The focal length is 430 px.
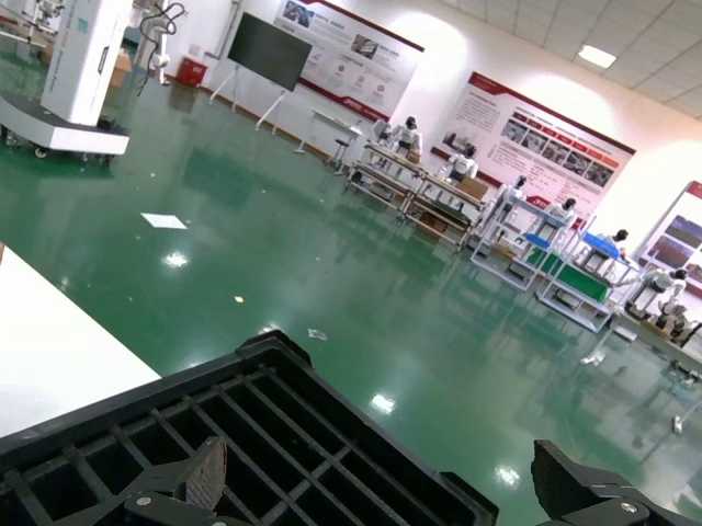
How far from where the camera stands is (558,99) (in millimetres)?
6412

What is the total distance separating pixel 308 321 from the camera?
254.2 cm

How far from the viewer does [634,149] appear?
6230 millimetres

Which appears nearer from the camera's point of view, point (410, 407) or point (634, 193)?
point (410, 407)

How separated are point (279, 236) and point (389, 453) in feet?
10.657

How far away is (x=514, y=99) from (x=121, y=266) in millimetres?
6308

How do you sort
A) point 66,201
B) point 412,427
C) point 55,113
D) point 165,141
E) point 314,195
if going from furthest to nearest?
point 314,195
point 165,141
point 55,113
point 66,201
point 412,427

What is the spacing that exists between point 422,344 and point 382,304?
0.497 metres

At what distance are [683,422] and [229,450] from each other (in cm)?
568.9

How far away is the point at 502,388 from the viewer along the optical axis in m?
3.052

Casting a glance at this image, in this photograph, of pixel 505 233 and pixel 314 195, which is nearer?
pixel 314 195

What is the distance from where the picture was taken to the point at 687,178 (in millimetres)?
5991

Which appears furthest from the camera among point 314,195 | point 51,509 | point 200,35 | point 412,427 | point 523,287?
point 200,35

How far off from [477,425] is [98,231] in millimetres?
2325

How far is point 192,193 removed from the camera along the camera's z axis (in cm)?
352.2

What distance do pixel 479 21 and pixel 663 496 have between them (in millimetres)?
6460

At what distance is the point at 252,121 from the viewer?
7708mm

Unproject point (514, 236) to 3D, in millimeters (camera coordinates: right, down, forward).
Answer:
(2370, -437, 6291)

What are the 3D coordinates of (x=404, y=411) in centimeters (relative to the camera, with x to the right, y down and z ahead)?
(25.7, 73.7, 217.2)

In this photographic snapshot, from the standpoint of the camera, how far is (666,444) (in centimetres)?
370.8

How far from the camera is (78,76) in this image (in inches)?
103.52

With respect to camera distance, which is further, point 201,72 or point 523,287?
point 201,72

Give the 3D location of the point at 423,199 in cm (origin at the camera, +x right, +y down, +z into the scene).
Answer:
(105.1, -98.2, 640.8)
